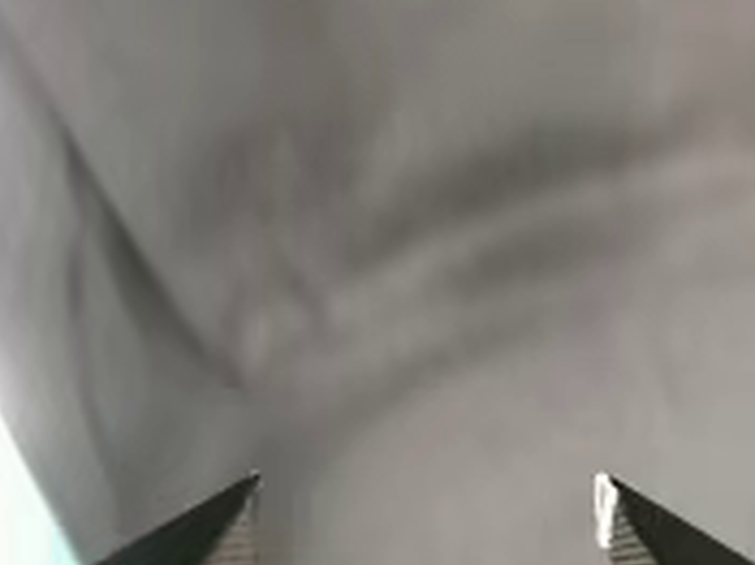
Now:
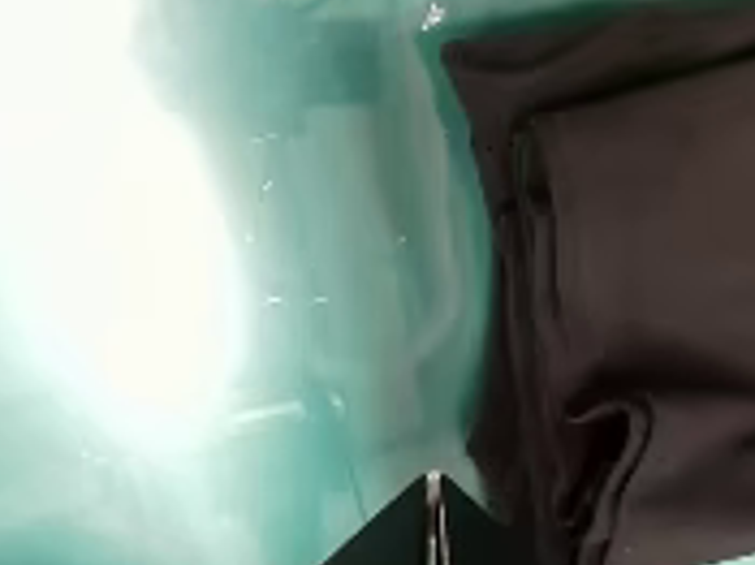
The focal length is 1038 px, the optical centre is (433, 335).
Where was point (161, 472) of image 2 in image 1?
out of view
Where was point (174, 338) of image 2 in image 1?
out of view
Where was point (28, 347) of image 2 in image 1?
out of view
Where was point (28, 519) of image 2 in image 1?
out of view
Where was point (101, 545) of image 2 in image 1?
out of view
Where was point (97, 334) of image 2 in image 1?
out of view
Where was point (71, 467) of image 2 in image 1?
out of view
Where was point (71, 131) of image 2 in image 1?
out of view
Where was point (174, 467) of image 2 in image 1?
out of view
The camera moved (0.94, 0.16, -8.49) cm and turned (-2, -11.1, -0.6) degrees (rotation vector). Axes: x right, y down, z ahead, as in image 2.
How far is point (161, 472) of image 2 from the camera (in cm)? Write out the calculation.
In image 1: out of view, so can't triangulate
Depth by eye: about 32.7 cm
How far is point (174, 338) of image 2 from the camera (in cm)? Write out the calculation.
In image 1: out of view, so can't triangulate
Depth by eye: about 30.8 cm
